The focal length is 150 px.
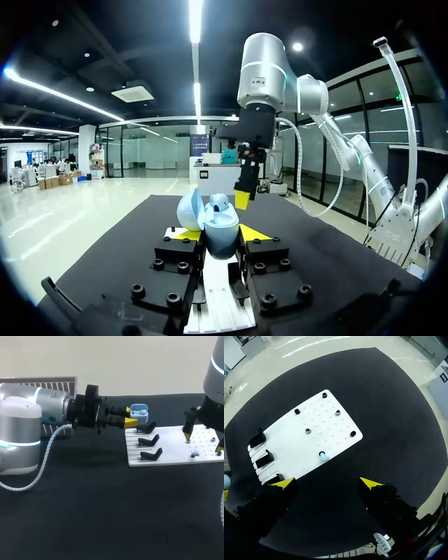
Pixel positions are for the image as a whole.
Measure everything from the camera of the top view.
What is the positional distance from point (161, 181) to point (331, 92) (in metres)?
4.819

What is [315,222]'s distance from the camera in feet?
1.306

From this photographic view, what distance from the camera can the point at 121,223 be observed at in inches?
14.34

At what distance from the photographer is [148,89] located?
2.772 m

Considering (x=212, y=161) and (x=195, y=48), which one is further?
(x=212, y=161)

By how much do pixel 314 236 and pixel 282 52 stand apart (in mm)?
464

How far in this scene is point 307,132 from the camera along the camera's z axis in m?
2.929

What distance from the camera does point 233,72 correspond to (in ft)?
8.517

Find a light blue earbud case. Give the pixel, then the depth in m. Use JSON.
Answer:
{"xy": [223, 232], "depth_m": 0.095}

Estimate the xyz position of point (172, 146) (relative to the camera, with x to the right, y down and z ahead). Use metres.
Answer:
(-1.814, -0.805, 4.731)

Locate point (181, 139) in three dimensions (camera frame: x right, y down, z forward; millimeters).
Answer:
(-1507, -1067, 4773)

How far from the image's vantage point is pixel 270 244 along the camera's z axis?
78mm

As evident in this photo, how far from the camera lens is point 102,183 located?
11.358 feet

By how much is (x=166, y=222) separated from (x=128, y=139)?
5.480 metres

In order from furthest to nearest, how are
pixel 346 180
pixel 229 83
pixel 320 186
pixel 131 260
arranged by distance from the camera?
pixel 229 83 > pixel 320 186 > pixel 346 180 > pixel 131 260

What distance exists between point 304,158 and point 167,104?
4.209 meters

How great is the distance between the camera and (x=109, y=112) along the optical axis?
3494 millimetres

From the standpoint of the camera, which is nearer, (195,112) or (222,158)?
(222,158)
